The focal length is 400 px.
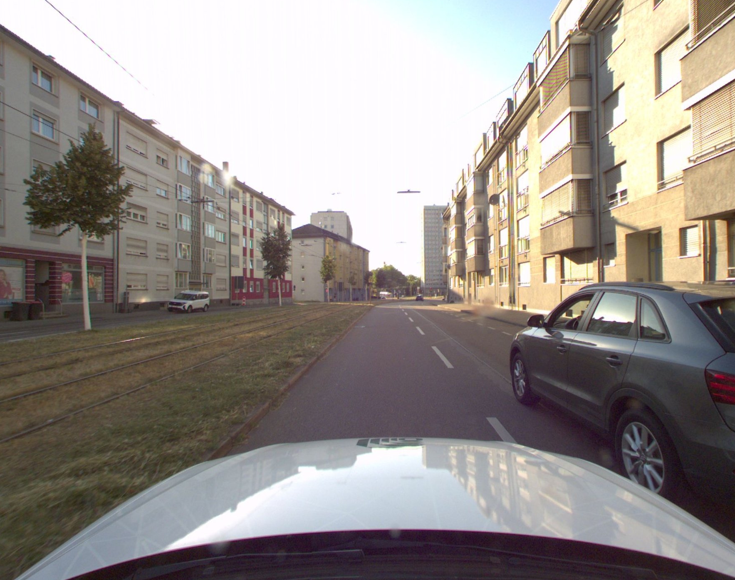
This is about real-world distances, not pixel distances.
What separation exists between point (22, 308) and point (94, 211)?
12.7 metres

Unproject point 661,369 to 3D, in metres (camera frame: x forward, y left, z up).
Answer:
(2.50, -1.88, -0.51)

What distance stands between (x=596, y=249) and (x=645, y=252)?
86.1 inches

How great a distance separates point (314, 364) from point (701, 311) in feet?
23.3

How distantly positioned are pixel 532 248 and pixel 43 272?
29.7 meters

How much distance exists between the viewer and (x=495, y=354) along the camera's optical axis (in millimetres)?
9301

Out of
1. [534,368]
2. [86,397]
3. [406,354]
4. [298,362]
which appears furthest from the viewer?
[406,354]

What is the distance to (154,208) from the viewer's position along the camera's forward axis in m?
35.7

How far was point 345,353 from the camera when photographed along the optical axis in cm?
1002

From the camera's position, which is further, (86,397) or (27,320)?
(27,320)

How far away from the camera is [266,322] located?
2061 cm

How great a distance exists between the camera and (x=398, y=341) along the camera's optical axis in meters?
12.1

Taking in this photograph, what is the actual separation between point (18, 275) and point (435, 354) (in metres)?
25.6

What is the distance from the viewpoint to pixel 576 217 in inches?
618

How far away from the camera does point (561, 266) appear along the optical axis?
1899 cm

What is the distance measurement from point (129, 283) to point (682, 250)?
115ft

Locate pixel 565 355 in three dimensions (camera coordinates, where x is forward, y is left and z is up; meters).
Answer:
(3.79, -1.90, -0.62)

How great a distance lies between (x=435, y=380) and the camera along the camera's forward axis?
676 centimetres

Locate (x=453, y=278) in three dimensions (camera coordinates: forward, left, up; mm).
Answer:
(52279, -11344, 1454)

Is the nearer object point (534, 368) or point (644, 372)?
point (644, 372)

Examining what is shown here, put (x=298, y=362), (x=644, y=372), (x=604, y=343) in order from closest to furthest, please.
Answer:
(x=644, y=372), (x=604, y=343), (x=298, y=362)

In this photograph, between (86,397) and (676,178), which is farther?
(676,178)

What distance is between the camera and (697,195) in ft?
30.1
